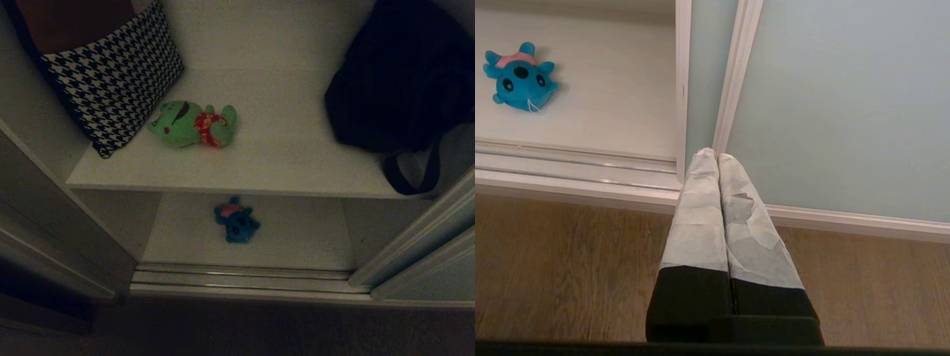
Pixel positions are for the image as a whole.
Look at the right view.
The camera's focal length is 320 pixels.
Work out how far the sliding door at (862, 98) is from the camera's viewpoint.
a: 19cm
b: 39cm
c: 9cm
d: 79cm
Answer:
b
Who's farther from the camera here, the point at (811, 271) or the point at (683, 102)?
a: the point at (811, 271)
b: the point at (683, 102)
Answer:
a
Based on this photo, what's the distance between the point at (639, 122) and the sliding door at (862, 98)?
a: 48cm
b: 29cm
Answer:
a
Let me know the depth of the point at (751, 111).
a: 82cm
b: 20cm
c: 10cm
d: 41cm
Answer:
d
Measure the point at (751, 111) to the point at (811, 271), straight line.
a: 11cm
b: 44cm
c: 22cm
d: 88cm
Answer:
b
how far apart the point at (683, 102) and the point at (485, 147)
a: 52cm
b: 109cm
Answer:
a
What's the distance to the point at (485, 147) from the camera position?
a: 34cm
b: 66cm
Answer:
b
